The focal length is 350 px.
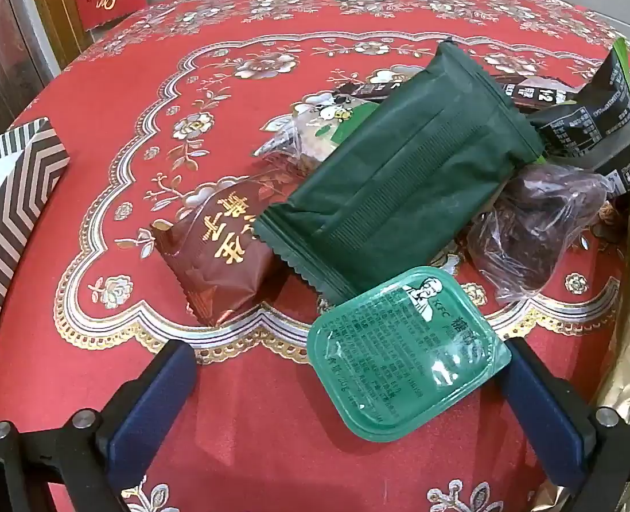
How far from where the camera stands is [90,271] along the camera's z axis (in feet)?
0.476

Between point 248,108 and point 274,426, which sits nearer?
point 274,426

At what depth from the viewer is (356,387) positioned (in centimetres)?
9.2

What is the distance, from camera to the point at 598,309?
112 mm

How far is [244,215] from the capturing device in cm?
11.6

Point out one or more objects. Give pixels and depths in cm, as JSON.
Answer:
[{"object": "green sauce tub", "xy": [401, 356], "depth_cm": 9.5}, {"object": "black-and-green packet", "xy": [597, 115], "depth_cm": 8.8}, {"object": "dark green packet", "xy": [396, 183], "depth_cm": 10.5}, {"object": "brown packet", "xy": [218, 258], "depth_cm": 11.4}, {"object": "red flowered tablecloth", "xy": [304, 465], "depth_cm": 9.7}]

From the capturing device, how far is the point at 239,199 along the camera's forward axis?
0.120 m

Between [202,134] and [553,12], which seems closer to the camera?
[202,134]

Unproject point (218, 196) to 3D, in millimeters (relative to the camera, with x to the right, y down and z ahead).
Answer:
(-34, -21, 119)

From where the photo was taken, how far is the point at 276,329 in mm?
124

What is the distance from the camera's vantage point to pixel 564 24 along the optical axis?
0.314 metres

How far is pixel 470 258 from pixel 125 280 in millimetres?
147

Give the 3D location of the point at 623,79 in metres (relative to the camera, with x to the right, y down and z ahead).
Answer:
(0.112, -0.064, 0.080)

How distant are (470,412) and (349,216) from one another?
0.076m

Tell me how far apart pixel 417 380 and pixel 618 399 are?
66 millimetres

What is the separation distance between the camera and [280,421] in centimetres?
10.6

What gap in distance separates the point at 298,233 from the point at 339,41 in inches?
9.00

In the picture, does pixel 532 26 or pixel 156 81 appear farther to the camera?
pixel 532 26
